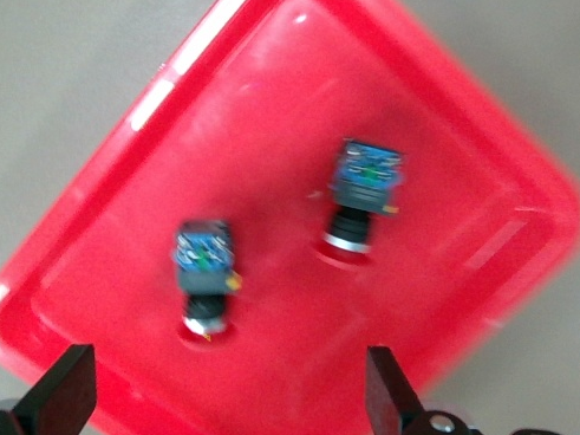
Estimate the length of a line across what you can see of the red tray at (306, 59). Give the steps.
Physical size ≈ 26.1 cm
Opposite edges: (124, 117), (439, 376)
Size in pixels = √((439 - 124)² + (376 - 117)²) = 408 px
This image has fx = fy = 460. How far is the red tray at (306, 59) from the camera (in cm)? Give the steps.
Depth = focal length × physical size / size in pixels = 460 × 26.1 / 408 = 29.4 cm
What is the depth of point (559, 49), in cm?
28.5
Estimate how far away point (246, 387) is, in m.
0.336
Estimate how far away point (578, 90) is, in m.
0.291
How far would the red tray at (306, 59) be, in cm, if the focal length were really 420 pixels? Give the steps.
Depth = focal length × physical size / size in pixels = 420 × 26.1 / 408 = 26.9 cm
